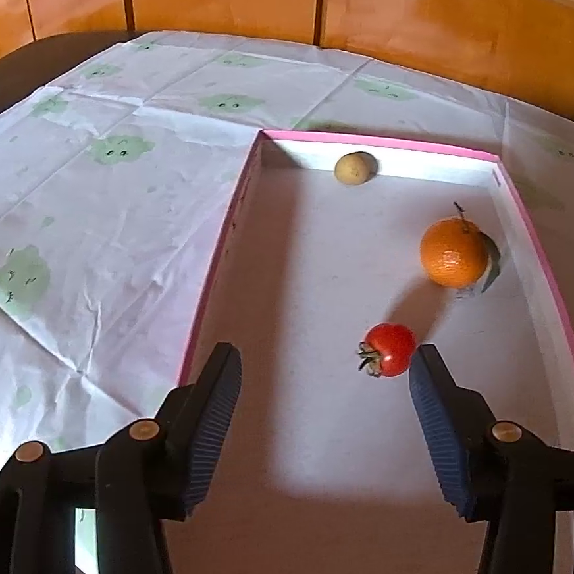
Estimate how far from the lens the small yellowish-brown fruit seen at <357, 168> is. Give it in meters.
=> 0.279
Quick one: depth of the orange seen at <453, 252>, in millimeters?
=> 211
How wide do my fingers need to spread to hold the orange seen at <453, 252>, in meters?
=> 0.037
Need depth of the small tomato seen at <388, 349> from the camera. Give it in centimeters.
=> 17.7
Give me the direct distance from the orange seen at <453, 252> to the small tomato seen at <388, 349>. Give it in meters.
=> 0.069
